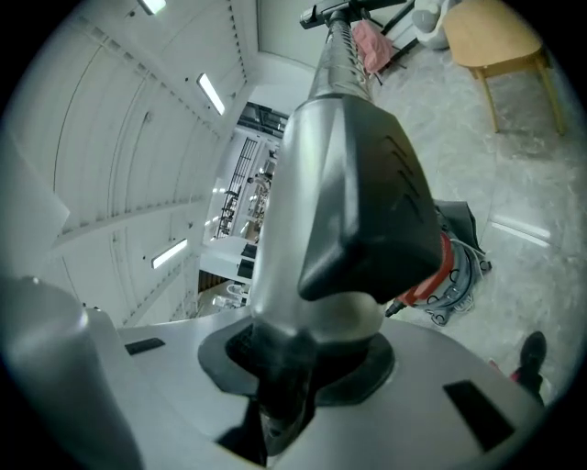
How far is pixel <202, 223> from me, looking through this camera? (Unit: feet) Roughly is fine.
13 feet.
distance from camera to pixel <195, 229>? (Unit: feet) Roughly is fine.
12 feet.
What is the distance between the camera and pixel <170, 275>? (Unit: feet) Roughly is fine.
9 feet.
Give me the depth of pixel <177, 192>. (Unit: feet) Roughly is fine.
8 feet.
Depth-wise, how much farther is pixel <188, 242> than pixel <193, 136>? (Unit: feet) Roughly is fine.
5 feet.
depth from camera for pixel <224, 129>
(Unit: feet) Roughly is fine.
10 feet.
